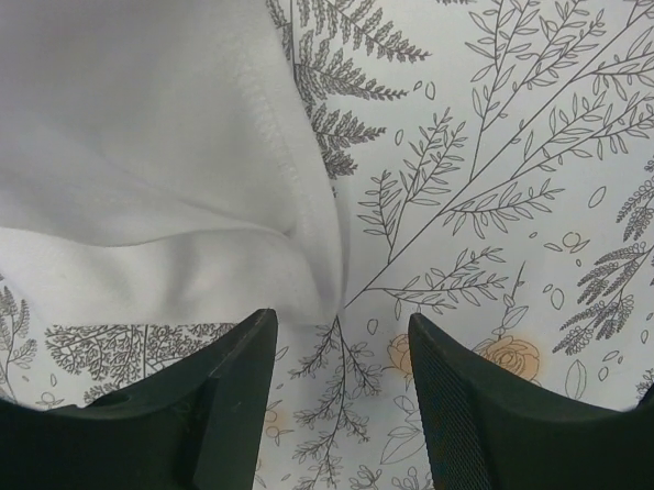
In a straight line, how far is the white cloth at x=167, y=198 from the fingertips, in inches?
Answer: 2.9 inches
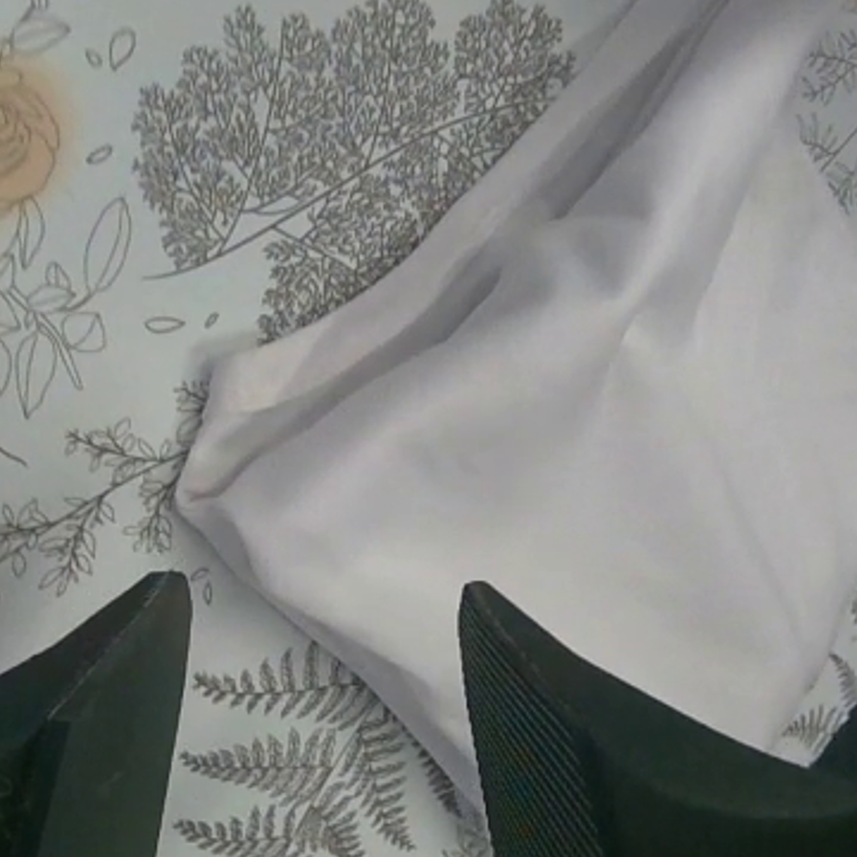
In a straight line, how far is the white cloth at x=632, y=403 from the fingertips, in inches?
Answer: 4.6 inches
